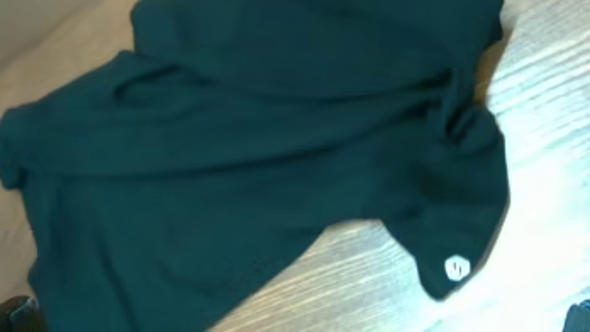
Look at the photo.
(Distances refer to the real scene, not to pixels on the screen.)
How far do you reckon the spot at <231, 320> is from the spot at <351, 182>? Answer: 7.0 in
Estimate depth: the spot at <221, 83>. Answer: 22.7 in
What's the depth of the spot at <290, 156> in this frame? Answer: 20.5 in
How far is the spot at <534, 73> from me, looking through this camera? Answer: 17.6 in
In three-dimensional space, how far apart are the spot at <534, 73> and the spot at <350, 129>? Answer: 6.4 in
Next, the distance between the spot at <290, 156> and the spot at <221, 83>. Answer: 4.8 in
does the spot at <350, 129> exceed 10 in in distance from the camera
(Y/N) Answer: Y
What is the distance between the camera and the spot at <322, 60>? Answer: 20.6 in
